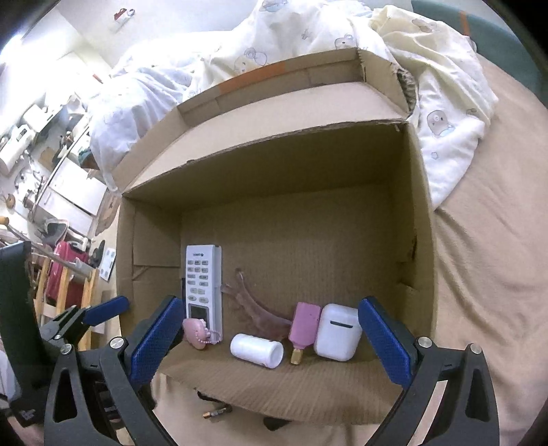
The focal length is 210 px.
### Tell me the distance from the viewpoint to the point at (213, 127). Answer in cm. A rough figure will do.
about 21 centimetres

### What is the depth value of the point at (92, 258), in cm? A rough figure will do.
about 147 centimetres

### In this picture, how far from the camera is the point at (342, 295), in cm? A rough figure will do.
about 19 centimetres

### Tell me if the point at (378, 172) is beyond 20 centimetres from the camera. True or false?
false

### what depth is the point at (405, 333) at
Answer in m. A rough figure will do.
about 0.07 metres

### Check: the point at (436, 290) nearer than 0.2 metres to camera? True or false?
true

